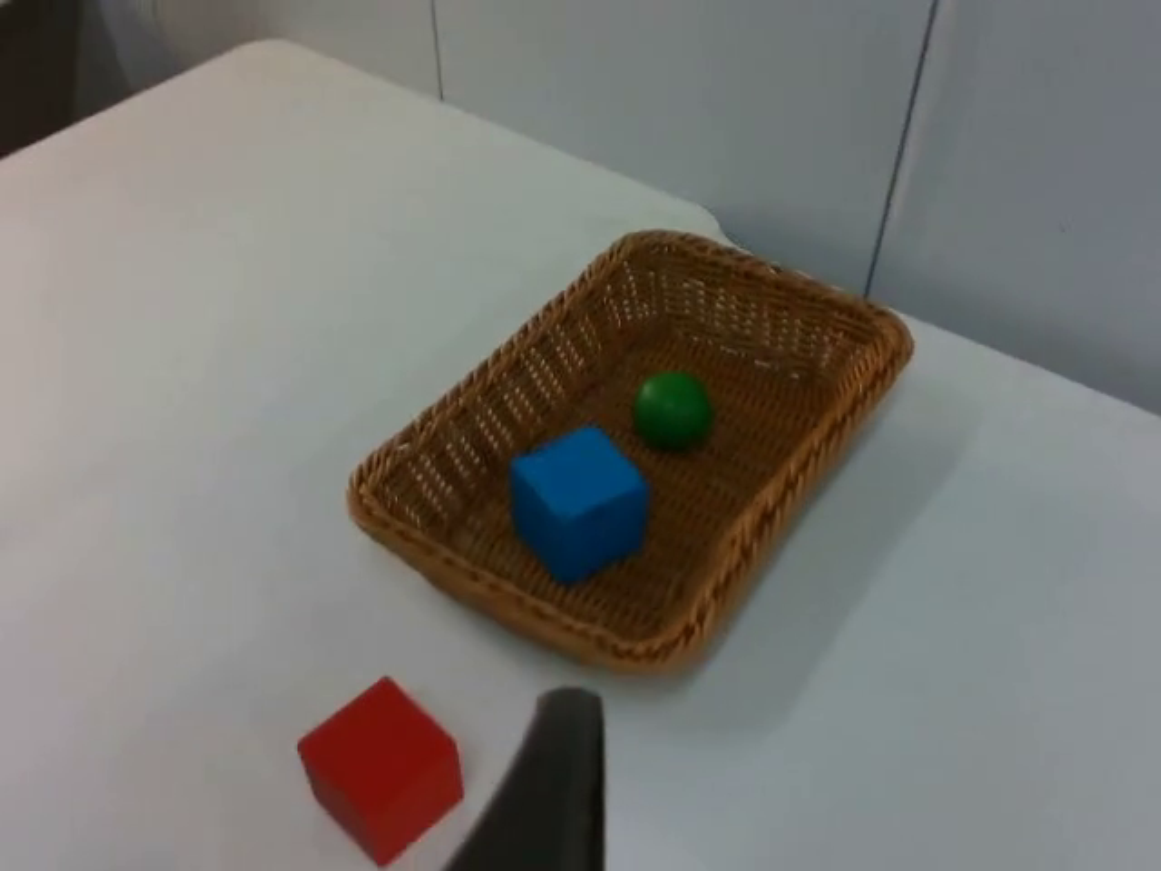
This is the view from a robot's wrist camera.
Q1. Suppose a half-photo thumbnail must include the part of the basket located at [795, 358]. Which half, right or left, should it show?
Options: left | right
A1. right

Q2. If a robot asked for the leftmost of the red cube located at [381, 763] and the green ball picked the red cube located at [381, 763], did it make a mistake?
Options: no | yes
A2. no

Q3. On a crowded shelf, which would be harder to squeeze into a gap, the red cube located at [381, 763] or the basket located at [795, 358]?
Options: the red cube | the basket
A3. the basket

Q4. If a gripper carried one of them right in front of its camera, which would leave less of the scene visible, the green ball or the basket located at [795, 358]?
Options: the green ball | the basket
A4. the basket

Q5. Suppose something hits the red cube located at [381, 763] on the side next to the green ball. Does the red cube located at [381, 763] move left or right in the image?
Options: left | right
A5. left

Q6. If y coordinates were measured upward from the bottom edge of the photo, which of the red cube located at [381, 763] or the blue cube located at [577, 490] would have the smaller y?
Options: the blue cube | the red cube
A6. the red cube

